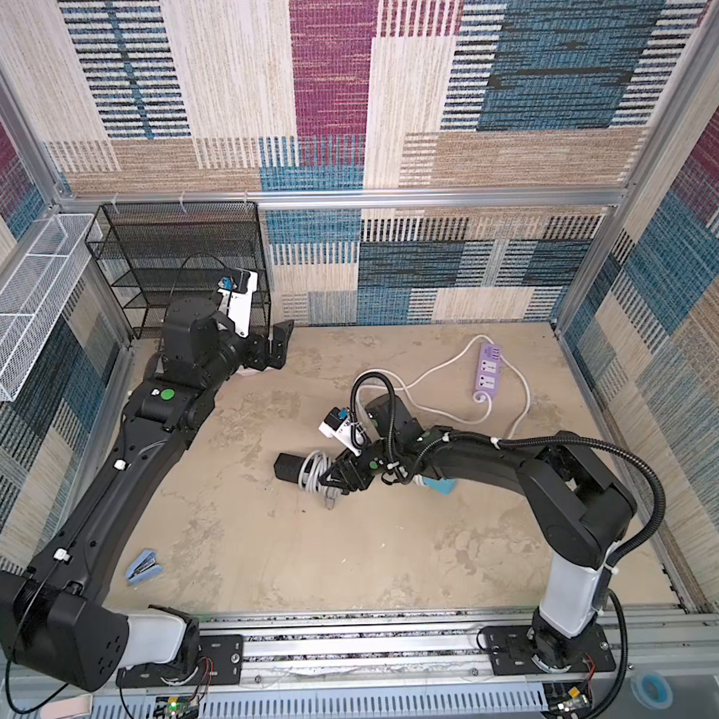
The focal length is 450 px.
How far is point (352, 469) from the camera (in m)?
0.80
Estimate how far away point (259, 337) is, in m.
0.64
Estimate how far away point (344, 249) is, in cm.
108.9
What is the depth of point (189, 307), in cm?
55.2
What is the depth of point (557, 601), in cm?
62.3
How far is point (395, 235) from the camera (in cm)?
106.2
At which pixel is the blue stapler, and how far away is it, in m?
(146, 567), 0.821 m
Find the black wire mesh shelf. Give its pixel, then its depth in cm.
(156, 258), 110.2 cm
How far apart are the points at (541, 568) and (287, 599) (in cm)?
47.2
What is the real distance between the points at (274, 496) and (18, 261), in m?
0.65
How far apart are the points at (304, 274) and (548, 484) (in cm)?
79.8
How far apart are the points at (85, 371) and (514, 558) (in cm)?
101.5
